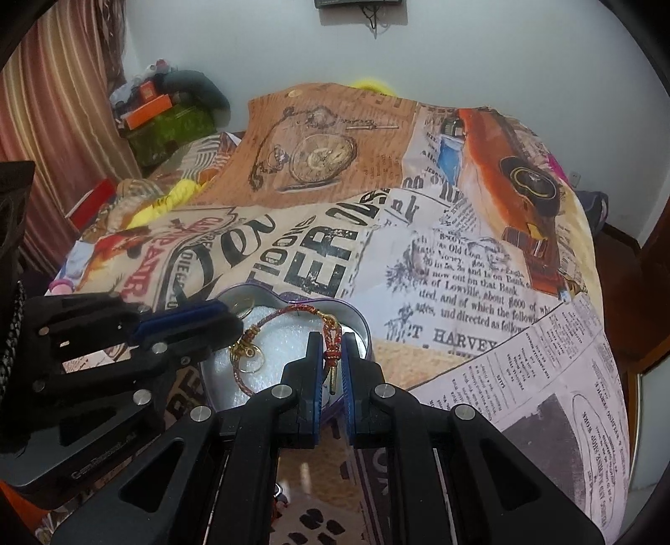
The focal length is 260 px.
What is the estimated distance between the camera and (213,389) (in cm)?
13.4

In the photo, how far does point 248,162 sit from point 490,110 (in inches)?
24.00

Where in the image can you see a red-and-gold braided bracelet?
[292,312]

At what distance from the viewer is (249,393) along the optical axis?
0.128 meters

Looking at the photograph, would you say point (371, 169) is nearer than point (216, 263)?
No

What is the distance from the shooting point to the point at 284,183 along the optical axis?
0.436m

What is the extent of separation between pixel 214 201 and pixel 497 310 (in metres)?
0.481

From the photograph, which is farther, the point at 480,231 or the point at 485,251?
the point at 480,231

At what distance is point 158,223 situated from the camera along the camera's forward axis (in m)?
0.355

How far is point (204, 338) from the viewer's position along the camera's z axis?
11.5 cm

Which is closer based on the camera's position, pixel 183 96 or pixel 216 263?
pixel 216 263

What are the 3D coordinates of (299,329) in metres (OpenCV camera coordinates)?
(-0.016, 0.031, 0.150)

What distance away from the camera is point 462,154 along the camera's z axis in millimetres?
421

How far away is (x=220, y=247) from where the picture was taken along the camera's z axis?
0.255 metres

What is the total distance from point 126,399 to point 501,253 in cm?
27.0

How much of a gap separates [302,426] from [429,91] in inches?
53.81

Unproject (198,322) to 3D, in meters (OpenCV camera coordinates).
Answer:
(-0.066, 0.023, 0.120)

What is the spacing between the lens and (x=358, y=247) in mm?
203
